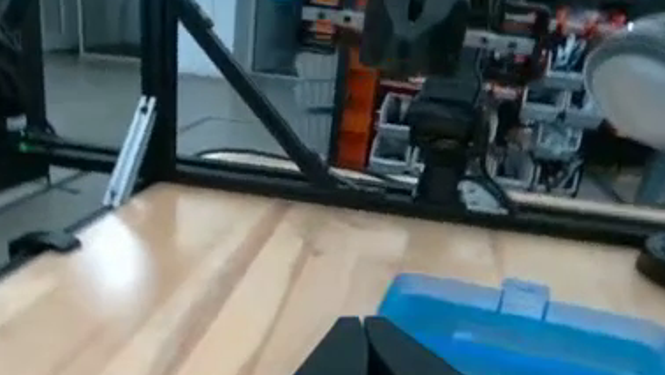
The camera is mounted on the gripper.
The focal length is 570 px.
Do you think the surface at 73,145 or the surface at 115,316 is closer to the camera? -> The nearer one is the surface at 115,316.
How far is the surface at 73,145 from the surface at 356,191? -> Approximately 15.1 inches.
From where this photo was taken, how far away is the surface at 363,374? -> The depth is 3.0 inches.
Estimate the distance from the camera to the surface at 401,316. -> Maybe 17.1 inches.
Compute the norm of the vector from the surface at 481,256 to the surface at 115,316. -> Roughly 14.3 inches in a straight line.
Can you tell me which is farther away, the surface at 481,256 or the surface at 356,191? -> Probably the surface at 356,191.
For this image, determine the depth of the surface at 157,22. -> Somewhere near 25.6 inches.
